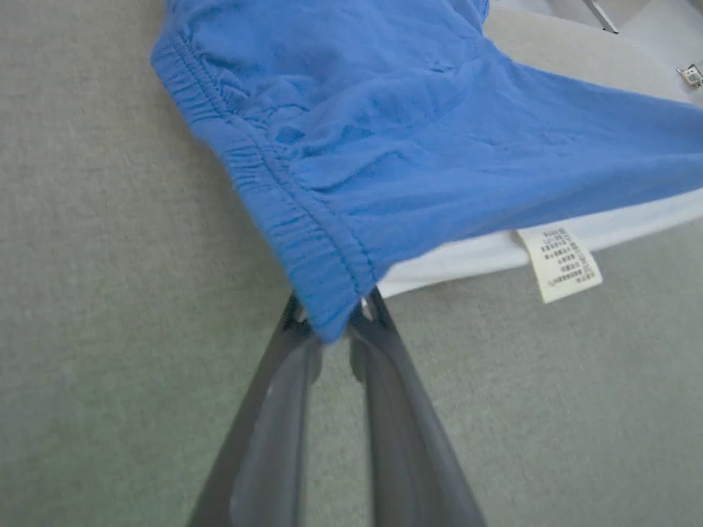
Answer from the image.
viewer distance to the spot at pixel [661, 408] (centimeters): 23.4
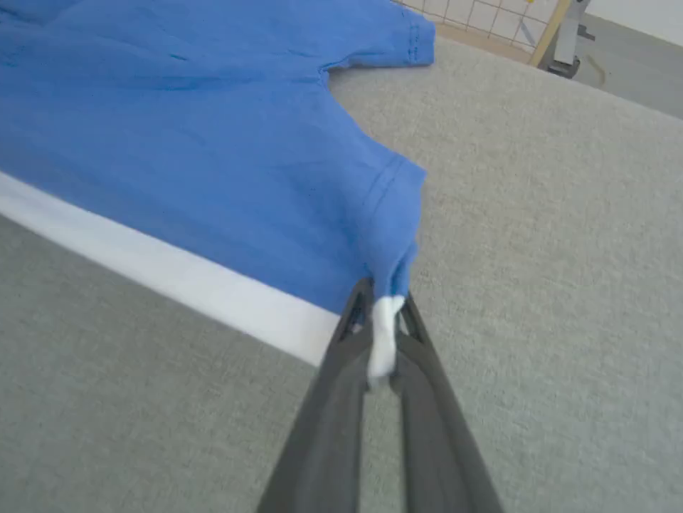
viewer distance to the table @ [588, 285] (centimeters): 18.7
